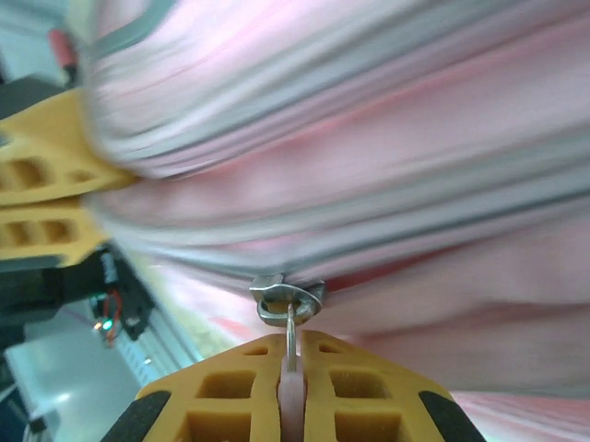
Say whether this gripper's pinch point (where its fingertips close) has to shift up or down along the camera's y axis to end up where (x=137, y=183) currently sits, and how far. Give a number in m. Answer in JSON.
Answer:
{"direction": "up", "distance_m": 0.046}

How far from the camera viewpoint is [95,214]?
119mm

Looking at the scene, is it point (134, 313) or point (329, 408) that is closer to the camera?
point (329, 408)

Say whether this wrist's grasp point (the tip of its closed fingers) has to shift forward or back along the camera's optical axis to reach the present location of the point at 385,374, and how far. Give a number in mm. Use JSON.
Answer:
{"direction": "back", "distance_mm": 24}

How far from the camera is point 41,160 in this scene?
0.350 feet

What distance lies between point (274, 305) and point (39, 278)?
0.398 metres

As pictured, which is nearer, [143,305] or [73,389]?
[143,305]

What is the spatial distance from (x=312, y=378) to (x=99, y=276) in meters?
0.447

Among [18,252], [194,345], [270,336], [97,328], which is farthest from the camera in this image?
[97,328]

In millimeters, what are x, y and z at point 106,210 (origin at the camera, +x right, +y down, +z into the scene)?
(-62, -3, 120)

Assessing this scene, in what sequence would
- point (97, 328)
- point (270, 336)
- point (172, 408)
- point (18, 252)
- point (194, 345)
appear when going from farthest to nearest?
1. point (97, 328)
2. point (194, 345)
3. point (18, 252)
4. point (270, 336)
5. point (172, 408)

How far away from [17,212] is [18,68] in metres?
0.563

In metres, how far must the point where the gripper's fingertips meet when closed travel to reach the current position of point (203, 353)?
0.304

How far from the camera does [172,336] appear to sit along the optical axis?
1.300 feet

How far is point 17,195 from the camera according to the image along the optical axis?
11.0cm

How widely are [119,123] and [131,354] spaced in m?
0.426

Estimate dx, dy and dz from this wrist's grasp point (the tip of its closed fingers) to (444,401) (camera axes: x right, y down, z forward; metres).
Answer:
(0.025, -0.003, -0.033)

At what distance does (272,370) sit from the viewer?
0.233 feet

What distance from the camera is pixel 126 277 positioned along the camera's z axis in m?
0.445

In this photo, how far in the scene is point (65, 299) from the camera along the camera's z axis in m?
0.419

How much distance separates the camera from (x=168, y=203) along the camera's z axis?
0.391ft

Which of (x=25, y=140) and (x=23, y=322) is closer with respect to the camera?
(x=25, y=140)

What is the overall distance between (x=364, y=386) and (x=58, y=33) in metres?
0.586

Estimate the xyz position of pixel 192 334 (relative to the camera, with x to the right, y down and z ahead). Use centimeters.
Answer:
(-10.4, 12.0, 37.5)

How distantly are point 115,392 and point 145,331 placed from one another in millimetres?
147

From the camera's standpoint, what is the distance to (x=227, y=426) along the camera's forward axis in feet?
0.199

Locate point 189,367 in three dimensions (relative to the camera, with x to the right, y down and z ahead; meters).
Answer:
(-0.021, 0.030, 0.072)
